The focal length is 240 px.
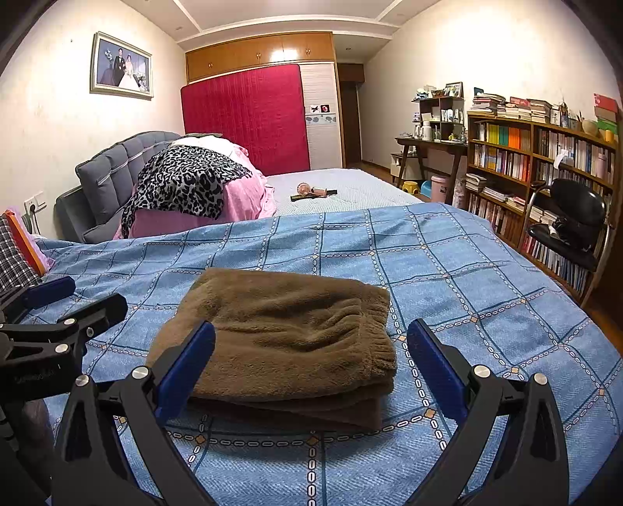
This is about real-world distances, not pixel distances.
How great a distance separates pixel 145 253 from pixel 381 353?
682mm

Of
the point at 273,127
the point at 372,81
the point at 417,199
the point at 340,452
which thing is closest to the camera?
the point at 340,452

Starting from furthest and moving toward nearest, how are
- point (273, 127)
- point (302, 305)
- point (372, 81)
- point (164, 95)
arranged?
point (372, 81)
point (273, 127)
point (164, 95)
point (302, 305)

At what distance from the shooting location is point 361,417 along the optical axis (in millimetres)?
200

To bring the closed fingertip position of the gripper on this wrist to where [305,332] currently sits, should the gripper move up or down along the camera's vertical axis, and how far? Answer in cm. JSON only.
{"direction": "down", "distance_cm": 5.1}

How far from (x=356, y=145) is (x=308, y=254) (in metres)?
5.820

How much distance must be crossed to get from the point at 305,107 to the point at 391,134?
5.434 feet

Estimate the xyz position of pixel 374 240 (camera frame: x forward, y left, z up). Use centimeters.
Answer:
(56.6, -15.8, 3.8)

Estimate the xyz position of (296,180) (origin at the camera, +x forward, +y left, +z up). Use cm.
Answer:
(219.9, 11.3, 71.0)

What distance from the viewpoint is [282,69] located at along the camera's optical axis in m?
2.668

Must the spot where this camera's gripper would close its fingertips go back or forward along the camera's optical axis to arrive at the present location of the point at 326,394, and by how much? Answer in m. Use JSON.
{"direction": "forward", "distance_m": 0.059}

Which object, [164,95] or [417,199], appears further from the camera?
[164,95]

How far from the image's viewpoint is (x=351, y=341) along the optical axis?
235 millimetres

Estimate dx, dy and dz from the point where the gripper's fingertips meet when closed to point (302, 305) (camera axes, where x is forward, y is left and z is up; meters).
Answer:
(0.172, 0.008, -0.026)

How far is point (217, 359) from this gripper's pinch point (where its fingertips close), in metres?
0.156

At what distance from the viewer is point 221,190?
1.007 metres

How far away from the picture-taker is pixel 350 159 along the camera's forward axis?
5671 mm

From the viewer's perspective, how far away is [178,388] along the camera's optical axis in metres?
0.076

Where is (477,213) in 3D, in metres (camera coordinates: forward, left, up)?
(2.009, -1.726, 0.439)

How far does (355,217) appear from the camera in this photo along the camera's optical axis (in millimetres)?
666

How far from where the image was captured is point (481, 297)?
0.348 meters

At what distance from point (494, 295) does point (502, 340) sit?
0.112 m

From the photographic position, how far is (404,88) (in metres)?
2.971

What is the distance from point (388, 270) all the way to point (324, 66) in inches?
154.22

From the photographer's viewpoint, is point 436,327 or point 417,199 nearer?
point 436,327

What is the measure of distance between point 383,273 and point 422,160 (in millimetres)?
3272

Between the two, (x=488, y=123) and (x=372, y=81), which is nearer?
(x=488, y=123)
